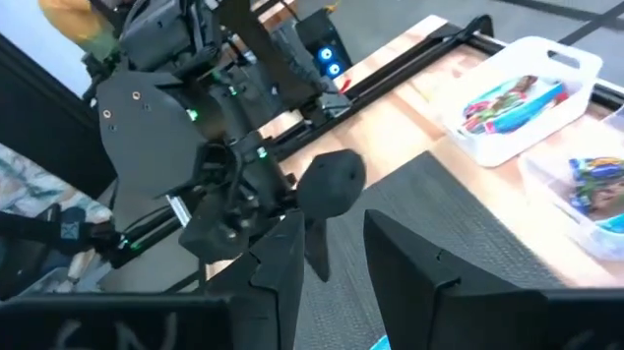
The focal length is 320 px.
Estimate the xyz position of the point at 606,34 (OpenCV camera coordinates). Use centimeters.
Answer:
(147.1, -70.0, 158.4)

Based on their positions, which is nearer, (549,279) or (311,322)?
(549,279)

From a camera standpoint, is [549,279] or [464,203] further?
[464,203]

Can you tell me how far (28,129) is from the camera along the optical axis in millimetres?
2580

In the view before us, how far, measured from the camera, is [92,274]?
2.10 m

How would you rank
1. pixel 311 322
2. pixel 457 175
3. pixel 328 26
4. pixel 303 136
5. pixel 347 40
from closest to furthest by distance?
1. pixel 311 322
2. pixel 457 175
3. pixel 303 136
4. pixel 328 26
5. pixel 347 40

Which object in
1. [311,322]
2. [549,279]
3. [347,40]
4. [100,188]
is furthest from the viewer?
[100,188]

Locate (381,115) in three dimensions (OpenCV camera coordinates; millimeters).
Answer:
(150, -130, 693)

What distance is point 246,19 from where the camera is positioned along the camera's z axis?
0.50 metres

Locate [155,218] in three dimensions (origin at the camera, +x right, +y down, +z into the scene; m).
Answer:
(-0.411, 0.114, 0.832)

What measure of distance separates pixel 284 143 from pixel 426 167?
345 millimetres

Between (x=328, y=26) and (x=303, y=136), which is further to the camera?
(x=328, y=26)

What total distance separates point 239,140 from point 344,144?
448mm

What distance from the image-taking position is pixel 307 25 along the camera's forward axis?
2167mm

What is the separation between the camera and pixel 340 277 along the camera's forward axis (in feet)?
1.65

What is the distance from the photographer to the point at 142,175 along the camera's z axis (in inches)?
8.01

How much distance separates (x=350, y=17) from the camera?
122.92 inches

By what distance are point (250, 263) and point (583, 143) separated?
55.3cm

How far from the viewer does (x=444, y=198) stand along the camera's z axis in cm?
50.1

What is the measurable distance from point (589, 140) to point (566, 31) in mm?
1776

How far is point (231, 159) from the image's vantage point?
0.26 m

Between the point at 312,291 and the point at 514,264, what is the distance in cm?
28.5

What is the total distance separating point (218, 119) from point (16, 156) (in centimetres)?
327.6
